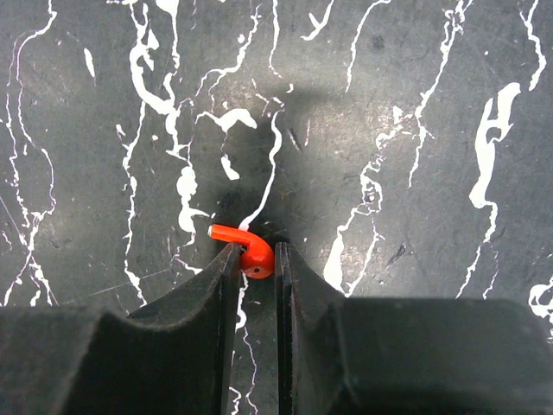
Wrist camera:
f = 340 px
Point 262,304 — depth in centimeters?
Around 16.0 cm

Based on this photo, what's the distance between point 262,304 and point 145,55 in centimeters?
Around 11.8 cm

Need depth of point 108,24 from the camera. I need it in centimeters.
Around 13.2 cm

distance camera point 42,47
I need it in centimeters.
Around 13.3 cm

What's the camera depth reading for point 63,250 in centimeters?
Around 15.3 cm

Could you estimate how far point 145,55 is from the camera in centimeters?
Around 13.4 cm

